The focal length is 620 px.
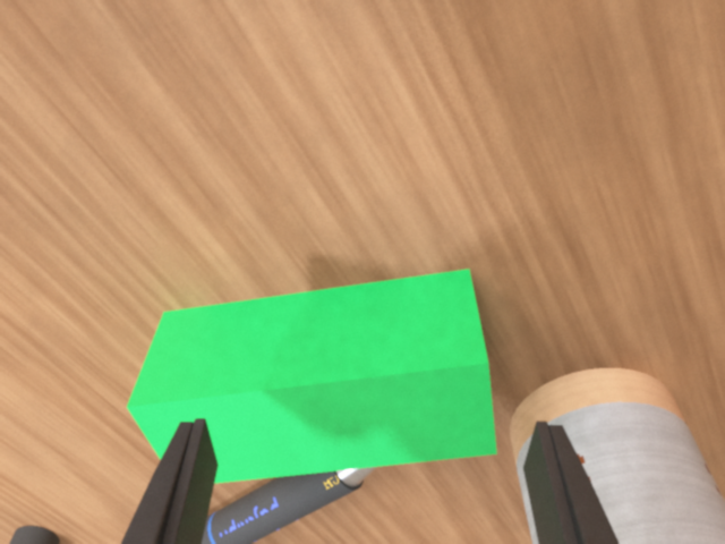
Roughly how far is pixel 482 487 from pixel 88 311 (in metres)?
0.168

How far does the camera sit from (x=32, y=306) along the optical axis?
0.200m

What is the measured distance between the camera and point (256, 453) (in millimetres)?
182

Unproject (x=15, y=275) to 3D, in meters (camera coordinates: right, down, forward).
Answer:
(-0.107, 0.001, 0.192)

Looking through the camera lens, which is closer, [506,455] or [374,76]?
[374,76]

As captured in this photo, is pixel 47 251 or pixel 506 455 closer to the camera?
pixel 47 251

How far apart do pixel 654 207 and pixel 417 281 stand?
7.0 centimetres

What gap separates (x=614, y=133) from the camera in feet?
0.527

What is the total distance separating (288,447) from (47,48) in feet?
0.398

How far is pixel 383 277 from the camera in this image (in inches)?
7.51

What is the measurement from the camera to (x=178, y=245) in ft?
0.604

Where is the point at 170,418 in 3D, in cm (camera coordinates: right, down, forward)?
(-5.3, 4.1, 17.3)

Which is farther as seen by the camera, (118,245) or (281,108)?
(118,245)

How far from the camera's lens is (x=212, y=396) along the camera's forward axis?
0.167m

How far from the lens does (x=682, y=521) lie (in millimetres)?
170

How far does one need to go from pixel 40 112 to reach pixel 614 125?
147 mm

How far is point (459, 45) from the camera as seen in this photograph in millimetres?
147
